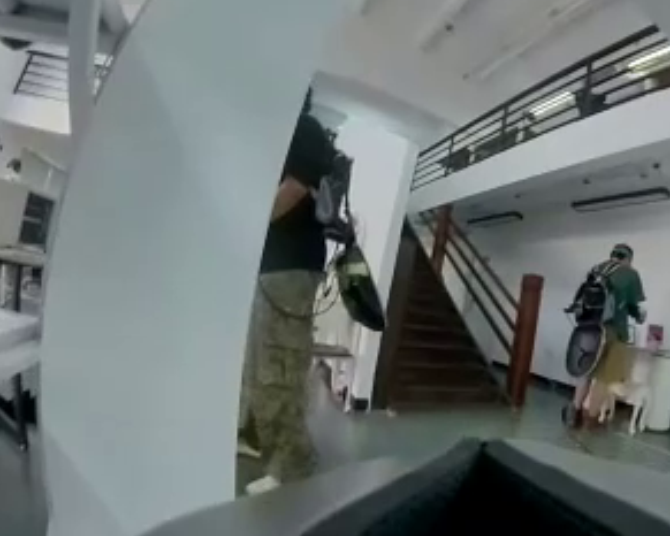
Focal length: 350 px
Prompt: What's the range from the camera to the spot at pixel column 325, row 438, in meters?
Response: 2.00 m

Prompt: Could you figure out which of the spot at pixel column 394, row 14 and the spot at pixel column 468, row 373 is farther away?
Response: the spot at pixel column 394, row 14

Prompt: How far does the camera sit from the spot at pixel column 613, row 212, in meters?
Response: 3.11 m

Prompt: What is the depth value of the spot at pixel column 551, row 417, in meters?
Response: 2.51 m

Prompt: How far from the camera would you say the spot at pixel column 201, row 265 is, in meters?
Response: 0.38 m

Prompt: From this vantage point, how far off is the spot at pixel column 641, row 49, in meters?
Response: 2.05 m

